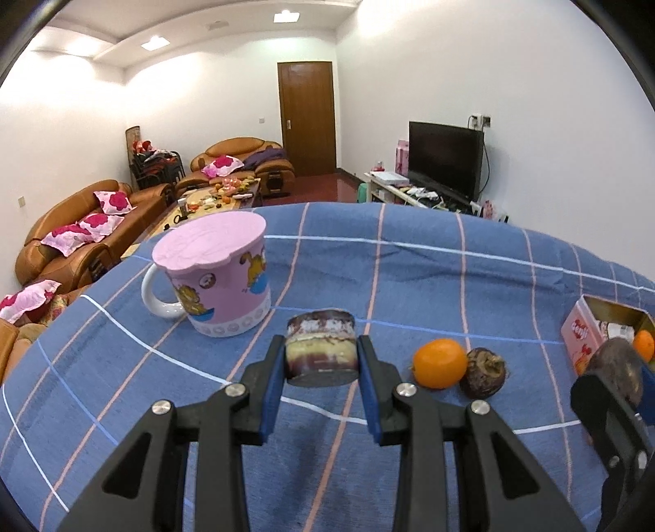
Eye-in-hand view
Operator: Can you tell how far the blue checked cloth seen at (430, 278) is from the camera? Round it. Tell me briefly.
Robot: Maybe 23cm.
Operator: distance from camera to the pink cartoon mug seen at (217, 278)? Round it. Tell me briefly.
Robot: I'd say 17cm.
Operator: Is the spot at (328, 321) more remote from the camera than the spot at (513, 294)? Answer yes or no.
Robot: no
Operator: Estimate depth: the spot at (499, 213). Round it. Tell me briefly.
Robot: The depth is 111cm.
Operator: Find the distance between the spot at (445, 91) and the camera. Round it. Tell me briefly.
Robot: 128cm.
Operator: Would you say the spot at (144, 152) lies more than 100cm from where the camera is? Answer yes or no.
Robot: yes
Operator: Work out how far the spot at (279, 361) is from the camera's viewpoint. Round it. Tell me briefly.
Robot: It's about 10cm away.
